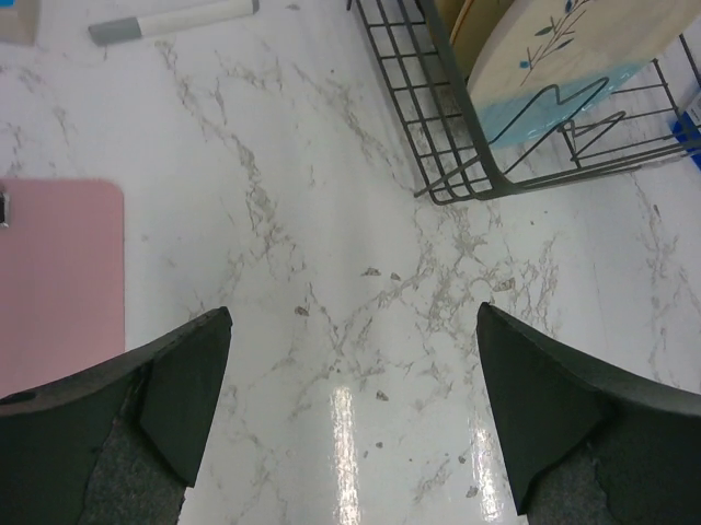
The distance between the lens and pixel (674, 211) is 0.483 m.
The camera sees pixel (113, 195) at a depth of 0.272 m.
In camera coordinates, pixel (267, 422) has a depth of 0.280 m.
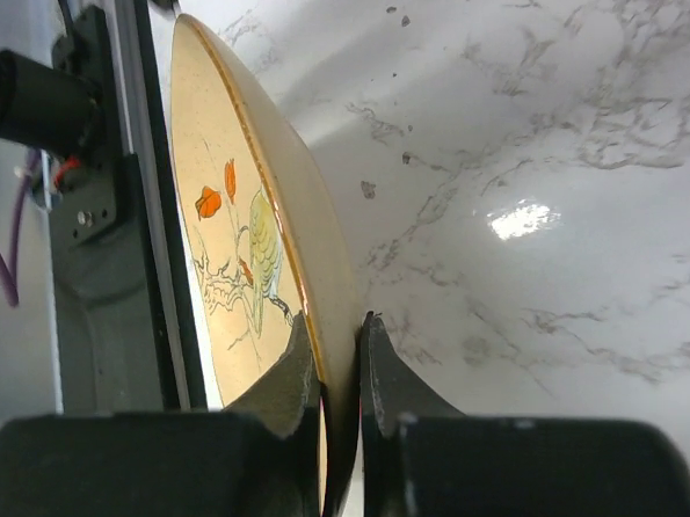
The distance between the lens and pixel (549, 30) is 0.189 m.
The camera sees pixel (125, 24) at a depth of 0.368 m.
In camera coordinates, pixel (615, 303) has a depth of 0.165 m.
